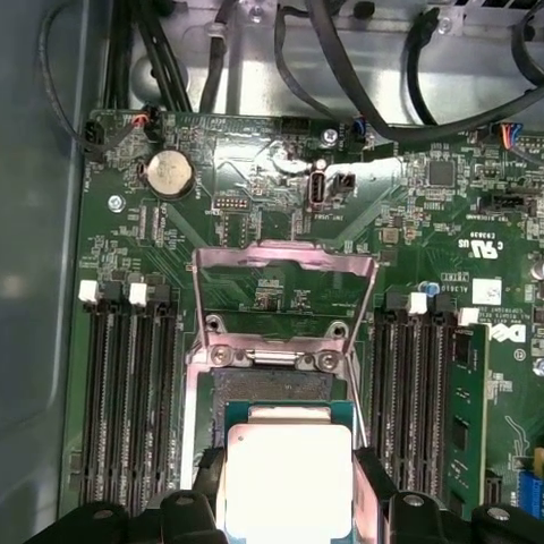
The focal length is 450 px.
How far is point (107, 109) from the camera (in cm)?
21.5
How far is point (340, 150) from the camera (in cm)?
20.4
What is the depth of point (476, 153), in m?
0.205
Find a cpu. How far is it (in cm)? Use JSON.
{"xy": [289, 483], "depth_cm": 15.0}
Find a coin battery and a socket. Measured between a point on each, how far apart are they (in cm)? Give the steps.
Coin battery: at (169, 172), depth ≈ 19.7 cm
Socket: at (266, 387), depth ≈ 19.5 cm
Offset in the image plane ≈ 10.3 cm
Depth offset = 19.7 − 19.5 = 0.2 cm
Distance = √(offset in the image plane² + depth offset²) = √(10.3² + 0.2²) = 10.3 cm
